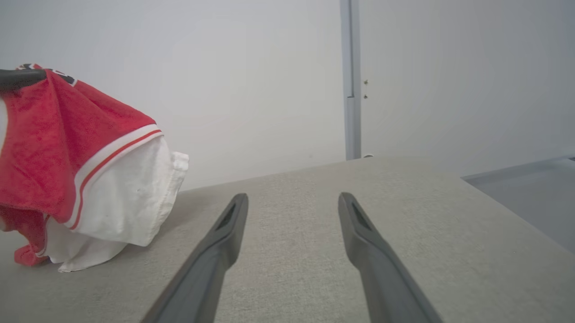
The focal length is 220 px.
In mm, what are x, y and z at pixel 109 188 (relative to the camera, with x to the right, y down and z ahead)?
(-202, 32, 249)

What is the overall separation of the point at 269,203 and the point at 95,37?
0.52 meters

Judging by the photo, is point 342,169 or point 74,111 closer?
point 74,111

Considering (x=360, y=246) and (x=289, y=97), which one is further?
(x=289, y=97)

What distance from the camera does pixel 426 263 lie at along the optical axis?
0.23 meters

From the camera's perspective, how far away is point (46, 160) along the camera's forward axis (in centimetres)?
20.2

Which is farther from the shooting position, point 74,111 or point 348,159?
point 348,159

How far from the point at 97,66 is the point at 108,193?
40.0 cm

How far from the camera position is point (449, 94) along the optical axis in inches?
26.10

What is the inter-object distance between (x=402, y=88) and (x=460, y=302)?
1.922ft

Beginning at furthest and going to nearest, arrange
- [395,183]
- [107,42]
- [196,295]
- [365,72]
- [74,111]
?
[365,72], [107,42], [395,183], [74,111], [196,295]

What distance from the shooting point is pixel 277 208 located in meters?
0.34

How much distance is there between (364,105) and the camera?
636mm

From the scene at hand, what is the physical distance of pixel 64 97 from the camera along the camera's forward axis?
0.696 feet

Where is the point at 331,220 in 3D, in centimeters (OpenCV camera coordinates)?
(6.1, 8.1, 29.8)

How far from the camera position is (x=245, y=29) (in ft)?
1.63

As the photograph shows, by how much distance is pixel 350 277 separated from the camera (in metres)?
0.23

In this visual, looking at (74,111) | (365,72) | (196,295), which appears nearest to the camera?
(196,295)

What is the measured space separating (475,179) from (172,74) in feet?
3.51

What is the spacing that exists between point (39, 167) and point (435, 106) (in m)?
0.86

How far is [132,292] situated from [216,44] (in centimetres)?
48.8

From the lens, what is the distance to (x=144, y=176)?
27.6cm

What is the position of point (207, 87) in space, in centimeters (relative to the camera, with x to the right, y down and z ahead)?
(-18.9, -17.6, 52.8)
